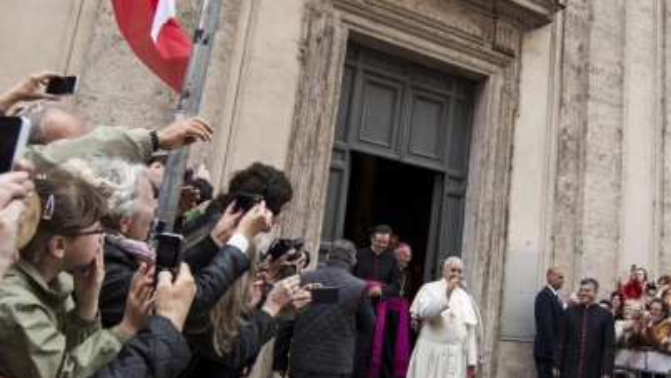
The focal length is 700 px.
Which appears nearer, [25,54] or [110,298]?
[110,298]

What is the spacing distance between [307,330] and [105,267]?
8.60 ft

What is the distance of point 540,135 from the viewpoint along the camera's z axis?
9112 millimetres

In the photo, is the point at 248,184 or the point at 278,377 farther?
the point at 278,377

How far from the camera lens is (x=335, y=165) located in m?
8.25

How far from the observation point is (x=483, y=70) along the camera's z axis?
887 centimetres

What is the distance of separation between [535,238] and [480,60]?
2432 millimetres

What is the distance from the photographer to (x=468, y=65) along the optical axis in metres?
8.81

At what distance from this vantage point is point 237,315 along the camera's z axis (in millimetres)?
3550

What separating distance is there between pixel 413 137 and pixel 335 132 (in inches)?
43.9

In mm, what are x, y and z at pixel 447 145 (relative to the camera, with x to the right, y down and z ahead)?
(1503, -563, 8988)

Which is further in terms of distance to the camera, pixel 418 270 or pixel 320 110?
pixel 418 270

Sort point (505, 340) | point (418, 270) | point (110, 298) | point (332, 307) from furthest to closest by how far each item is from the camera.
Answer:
point (418, 270) → point (505, 340) → point (332, 307) → point (110, 298)

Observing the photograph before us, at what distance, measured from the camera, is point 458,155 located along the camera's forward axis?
9.10 metres

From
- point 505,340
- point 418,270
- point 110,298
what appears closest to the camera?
point 110,298

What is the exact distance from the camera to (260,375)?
7.03 metres

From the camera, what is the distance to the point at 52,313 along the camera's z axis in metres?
2.16

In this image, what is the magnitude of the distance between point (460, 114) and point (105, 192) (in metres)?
7.08

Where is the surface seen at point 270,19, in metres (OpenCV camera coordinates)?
(-0.61, -1.80, 7.66)

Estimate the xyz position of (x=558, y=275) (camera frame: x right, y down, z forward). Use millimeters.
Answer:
(2708, 1049, 8046)

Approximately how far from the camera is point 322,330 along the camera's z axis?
5.20 metres

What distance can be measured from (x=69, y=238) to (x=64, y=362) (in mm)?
346

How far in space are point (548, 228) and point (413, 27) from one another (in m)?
3.13
